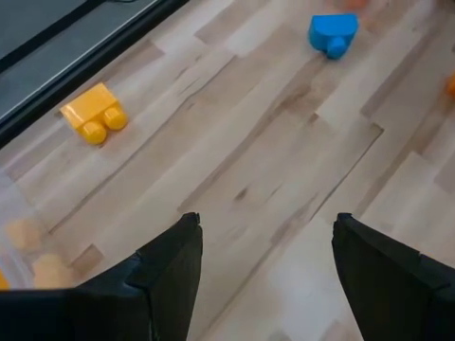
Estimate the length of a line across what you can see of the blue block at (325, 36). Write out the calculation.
True size ≈ 6.4 cm
Endpoints: (308, 36), (354, 36)
Apparent size = 354 - 308 = 46 px
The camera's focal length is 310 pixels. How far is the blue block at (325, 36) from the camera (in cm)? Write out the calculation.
Distance from the camera = focal length · true size / apparent size = 310 · 6.4 / 46 = 43.1 cm
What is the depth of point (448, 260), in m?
0.359
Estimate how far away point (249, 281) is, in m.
0.350
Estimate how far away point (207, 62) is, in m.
0.449
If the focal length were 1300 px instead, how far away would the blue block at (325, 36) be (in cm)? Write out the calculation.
Distance from the camera = focal length · true size / apparent size = 1300 · 6.4 / 46 = 180.9 cm
